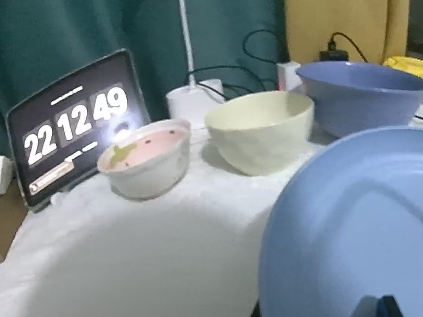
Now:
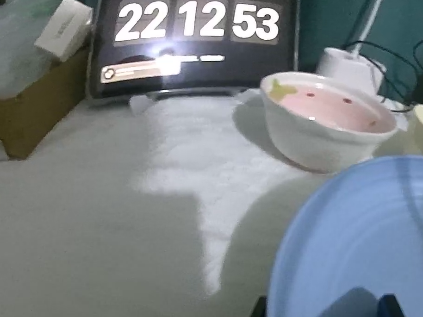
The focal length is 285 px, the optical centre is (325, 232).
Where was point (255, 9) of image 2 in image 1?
[105, 95]
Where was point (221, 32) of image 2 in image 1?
[89, 125]
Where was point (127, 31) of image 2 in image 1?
[33, 155]
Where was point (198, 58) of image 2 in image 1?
[81, 151]
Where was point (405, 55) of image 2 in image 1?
[244, 58]
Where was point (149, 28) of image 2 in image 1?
[45, 147]
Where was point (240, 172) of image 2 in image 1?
[106, 220]
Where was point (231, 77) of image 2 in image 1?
hidden
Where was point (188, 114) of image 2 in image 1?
[85, 193]
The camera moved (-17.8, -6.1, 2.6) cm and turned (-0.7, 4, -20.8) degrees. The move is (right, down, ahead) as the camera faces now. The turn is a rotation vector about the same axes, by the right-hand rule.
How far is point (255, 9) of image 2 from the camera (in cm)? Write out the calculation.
Same point in image 1: (105, 95)
Lens distortion: too large to triangulate
Depth by eye ≈ 25.1 cm
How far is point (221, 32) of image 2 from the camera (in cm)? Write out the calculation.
Same point in image 1: (89, 125)
Lens distortion: too large to triangulate
Depth by eye ≈ 24.3 cm
